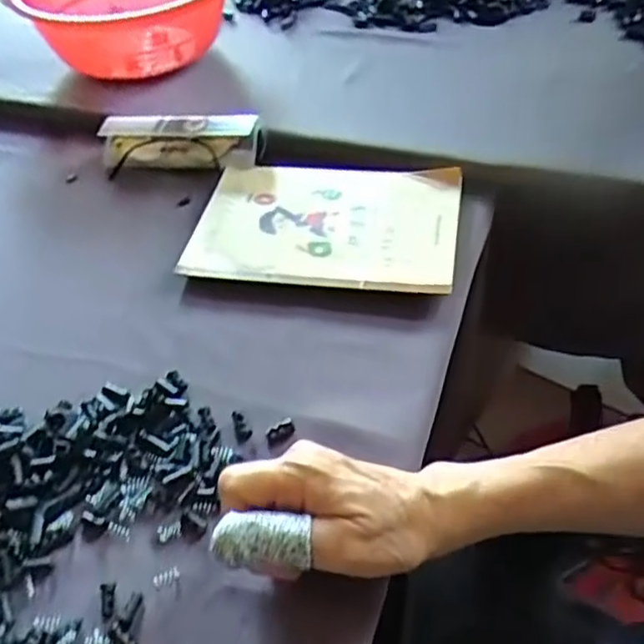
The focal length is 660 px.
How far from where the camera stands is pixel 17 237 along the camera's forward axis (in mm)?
552

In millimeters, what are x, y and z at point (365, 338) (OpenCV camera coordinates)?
(31, 11, 460)

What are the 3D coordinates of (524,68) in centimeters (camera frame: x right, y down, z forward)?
(22.0, -27.5, 71.2)

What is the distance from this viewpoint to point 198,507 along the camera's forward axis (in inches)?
14.68

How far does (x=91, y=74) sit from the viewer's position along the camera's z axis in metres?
0.747

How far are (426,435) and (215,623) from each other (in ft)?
0.548

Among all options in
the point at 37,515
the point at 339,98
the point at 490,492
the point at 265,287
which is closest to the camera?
the point at 490,492

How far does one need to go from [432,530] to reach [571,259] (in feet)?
1.118

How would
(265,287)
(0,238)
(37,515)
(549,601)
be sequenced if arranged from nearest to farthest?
(37,515), (549,601), (265,287), (0,238)

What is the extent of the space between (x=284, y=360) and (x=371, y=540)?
0.182 m

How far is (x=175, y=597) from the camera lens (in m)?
0.342

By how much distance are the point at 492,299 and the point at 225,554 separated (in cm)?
42.6

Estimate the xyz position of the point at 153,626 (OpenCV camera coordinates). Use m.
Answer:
(-0.085, 0.154, 0.332)

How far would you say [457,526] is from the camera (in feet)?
1.051

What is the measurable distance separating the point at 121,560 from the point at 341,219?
30.8 cm

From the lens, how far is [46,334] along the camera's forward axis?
0.485 meters

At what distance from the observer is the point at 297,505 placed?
29.9cm

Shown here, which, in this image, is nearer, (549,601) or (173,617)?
(173,617)

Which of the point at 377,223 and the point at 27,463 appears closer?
the point at 27,463

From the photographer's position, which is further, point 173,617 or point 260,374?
point 260,374

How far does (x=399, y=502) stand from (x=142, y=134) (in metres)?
0.456

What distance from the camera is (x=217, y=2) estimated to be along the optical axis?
29.00 inches

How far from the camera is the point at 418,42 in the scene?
769mm
